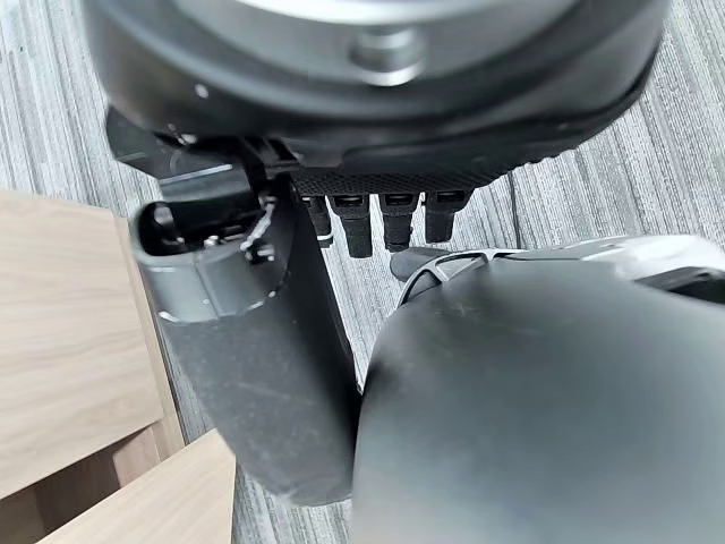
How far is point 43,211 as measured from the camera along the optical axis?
0.544 m

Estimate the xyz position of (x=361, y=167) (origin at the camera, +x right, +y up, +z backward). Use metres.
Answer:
(0.000, 0.022, -0.066)

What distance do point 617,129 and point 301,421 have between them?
2.191 feet

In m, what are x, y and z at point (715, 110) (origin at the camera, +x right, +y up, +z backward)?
(0.523, 0.256, -0.496)

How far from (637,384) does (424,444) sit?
0.131 ft

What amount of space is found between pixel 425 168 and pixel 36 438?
638mm

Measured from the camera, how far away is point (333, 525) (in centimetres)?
63.4

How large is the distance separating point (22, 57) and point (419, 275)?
1.110 metres

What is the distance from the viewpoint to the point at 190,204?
61 mm

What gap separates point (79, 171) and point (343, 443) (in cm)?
92.3

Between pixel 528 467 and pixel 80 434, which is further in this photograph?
pixel 80 434

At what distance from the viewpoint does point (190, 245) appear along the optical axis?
0.065 meters

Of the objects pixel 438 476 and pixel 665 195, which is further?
pixel 665 195

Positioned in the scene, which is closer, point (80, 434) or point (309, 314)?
point (309, 314)

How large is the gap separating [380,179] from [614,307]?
5.9 centimetres

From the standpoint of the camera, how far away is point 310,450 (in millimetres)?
80

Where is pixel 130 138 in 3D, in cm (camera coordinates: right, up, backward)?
(-3.8, 2.4, -5.7)

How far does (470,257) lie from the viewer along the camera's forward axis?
144 millimetres

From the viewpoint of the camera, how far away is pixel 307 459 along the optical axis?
0.081 meters

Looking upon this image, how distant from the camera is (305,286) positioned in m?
0.067

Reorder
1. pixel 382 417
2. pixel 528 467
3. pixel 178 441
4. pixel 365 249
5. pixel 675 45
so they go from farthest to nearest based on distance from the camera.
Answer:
pixel 178 441, pixel 675 45, pixel 365 249, pixel 382 417, pixel 528 467

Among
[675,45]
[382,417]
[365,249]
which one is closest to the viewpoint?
[382,417]

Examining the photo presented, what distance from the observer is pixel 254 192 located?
61 millimetres
